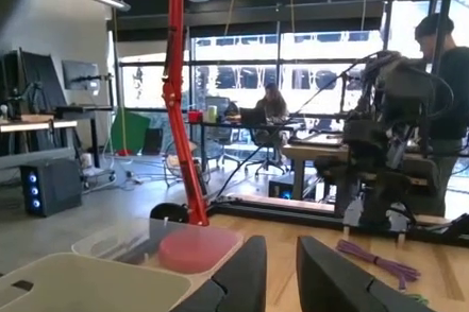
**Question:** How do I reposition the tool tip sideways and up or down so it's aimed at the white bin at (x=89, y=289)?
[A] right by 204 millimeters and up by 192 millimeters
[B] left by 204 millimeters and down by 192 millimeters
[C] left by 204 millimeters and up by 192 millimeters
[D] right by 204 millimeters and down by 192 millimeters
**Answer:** B

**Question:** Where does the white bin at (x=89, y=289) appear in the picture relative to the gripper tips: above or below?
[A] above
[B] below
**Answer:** B

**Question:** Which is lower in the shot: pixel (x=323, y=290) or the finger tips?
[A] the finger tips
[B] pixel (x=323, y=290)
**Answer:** B

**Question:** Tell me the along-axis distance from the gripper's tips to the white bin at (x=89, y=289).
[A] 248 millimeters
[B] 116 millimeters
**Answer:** A

